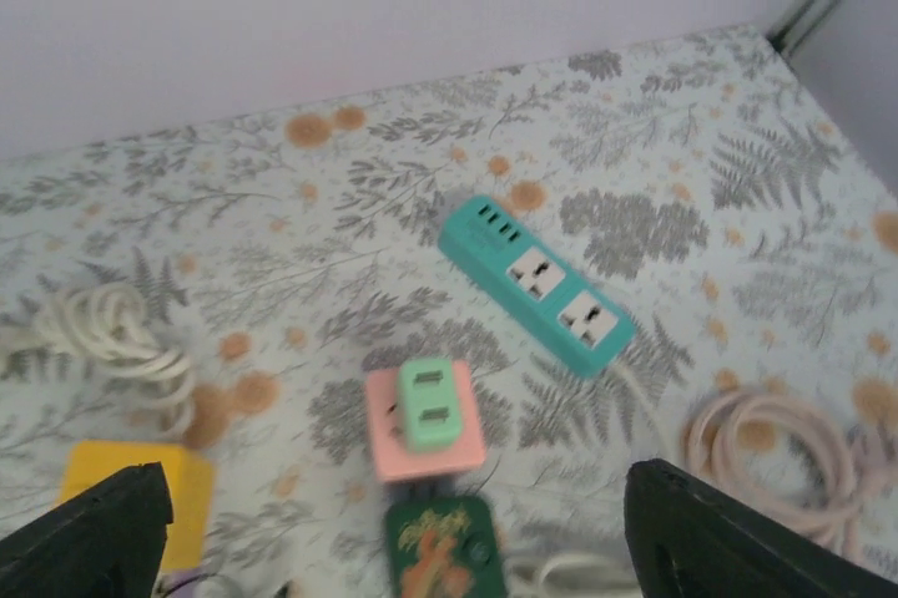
true width of the teal power strip @ 570,317:
0.055 m
the teal power strip @ 570,317 maximum length:
0.157 m
the yellow cube @ 100,457 or the teal power strip @ 570,317 in front:
the yellow cube
